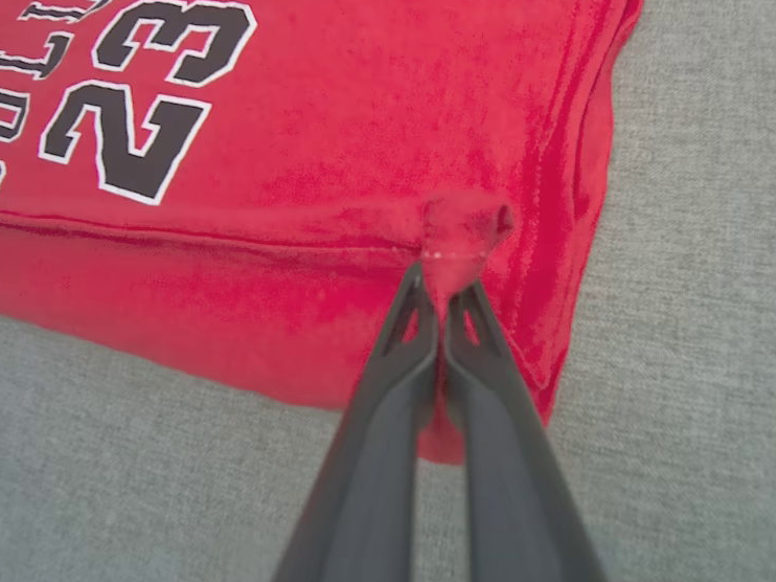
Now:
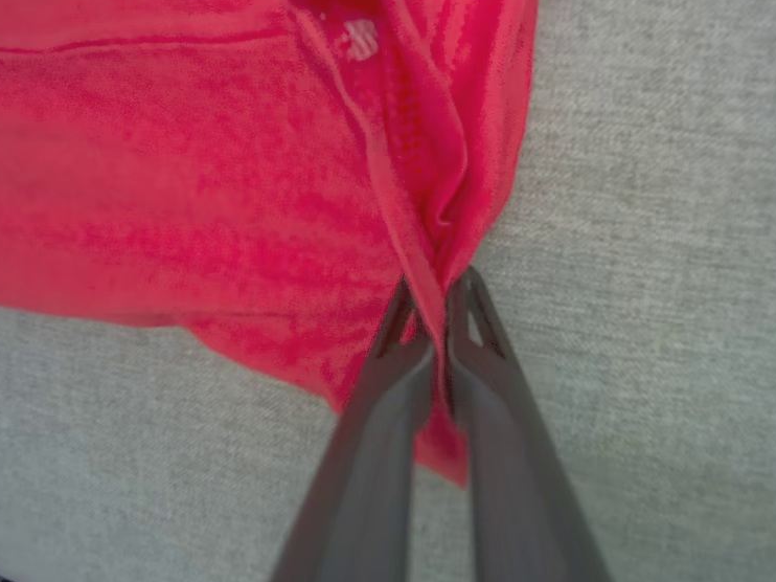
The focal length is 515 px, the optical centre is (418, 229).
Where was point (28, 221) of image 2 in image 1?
[198, 336]
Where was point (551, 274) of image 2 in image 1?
[615, 405]
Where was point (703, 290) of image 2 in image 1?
[741, 424]
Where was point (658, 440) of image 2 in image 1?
[716, 562]
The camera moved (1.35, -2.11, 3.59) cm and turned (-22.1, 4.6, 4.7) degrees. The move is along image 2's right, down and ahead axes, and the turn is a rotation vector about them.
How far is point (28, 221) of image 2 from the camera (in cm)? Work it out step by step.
Same point in image 1: (198, 336)
Lens distortion: small
With the camera's turn undone = (198, 336) rotated by (22.1, -4.6, -4.7) degrees = (152, 155)
Shift in x = 152 - 28 = 124 px
Pixels from centre = 152 - 418 = -266 px
Depth = (focal length * move right - pixels from centre * move ahead) / shift = (515 * 1.35 - (-266) * 3.59) / 124 = (695.25 - (-954.94)) / 124 = 1650.19 / 124 = 13.3 cm
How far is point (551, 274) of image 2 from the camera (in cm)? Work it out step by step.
Same point in image 1: (615, 405)
Lens distortion: small
With the camera's turn undone = (615, 405) rotated by (22.1, -4.6, -4.7) degrees = (565, 185)
Shift in y = 185 - 274 = -89 px
Pixels from centre = 185 - 229 = -44 px
Depth = (focal length * move down - pixels from centre * move ahead) / shift = (515 * (-2.11) - (-44) * 3.59) / (-89) = (-1086.65 - (-157.96)) / (-89) = -928.69 / (-89) = 10.4 cm
